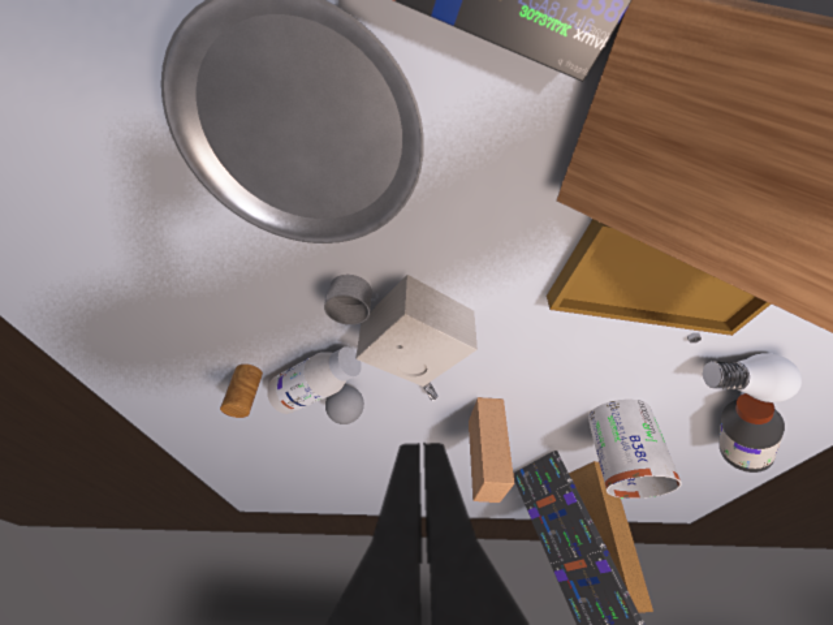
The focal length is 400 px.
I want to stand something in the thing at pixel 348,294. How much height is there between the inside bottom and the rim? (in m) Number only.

0.02

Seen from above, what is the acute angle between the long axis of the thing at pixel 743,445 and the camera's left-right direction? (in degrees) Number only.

62

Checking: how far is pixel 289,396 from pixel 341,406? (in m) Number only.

0.06

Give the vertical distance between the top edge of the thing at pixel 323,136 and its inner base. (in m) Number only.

0.01

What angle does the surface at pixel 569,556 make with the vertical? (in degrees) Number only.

22

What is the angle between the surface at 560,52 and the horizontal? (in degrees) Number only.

0

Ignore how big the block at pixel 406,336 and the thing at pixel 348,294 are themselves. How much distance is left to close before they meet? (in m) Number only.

0.01

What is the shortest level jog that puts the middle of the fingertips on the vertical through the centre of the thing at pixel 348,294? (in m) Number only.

0.14

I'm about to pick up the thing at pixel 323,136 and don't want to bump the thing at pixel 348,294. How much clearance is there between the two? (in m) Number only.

0.04

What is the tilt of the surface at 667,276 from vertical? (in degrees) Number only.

90

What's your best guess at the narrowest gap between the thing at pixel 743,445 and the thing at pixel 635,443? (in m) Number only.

0.06

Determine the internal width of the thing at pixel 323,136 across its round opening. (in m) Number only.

0.14

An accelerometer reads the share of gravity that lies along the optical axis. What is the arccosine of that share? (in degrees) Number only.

49

